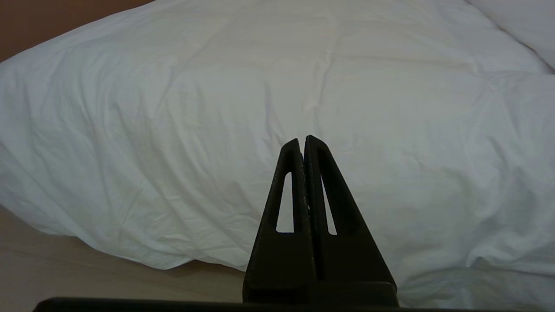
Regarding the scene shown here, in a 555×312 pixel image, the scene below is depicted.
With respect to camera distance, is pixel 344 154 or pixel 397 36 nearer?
pixel 344 154

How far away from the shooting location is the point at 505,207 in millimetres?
417

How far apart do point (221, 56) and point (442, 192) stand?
491 millimetres

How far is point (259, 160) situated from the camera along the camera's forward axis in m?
0.472

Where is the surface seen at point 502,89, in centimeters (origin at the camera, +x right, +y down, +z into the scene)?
(39.2, -12.0, 49.8)

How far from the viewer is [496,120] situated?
0.443 metres

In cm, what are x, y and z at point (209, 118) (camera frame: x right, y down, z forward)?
(-12.6, -7.0, 50.4)

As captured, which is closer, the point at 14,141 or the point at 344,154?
the point at 344,154

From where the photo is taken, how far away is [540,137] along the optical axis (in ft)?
1.364

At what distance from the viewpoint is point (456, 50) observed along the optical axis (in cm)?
64.5

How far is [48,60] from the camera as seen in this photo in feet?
2.013

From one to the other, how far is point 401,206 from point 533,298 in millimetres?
261

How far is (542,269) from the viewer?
1.421 feet

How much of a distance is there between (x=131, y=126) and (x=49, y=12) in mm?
1451

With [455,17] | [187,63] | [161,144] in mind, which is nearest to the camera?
[161,144]

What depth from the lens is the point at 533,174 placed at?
1.348ft

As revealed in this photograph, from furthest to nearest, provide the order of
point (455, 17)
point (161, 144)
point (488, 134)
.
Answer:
point (455, 17)
point (161, 144)
point (488, 134)

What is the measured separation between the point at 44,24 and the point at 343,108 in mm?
1701

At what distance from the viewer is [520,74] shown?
548 millimetres

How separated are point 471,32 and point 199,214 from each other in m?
0.822

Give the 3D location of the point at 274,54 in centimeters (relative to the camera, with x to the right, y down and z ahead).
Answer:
(-1.3, -22.1, 60.8)

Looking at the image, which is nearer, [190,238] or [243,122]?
[243,122]

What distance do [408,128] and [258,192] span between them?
0.267 meters
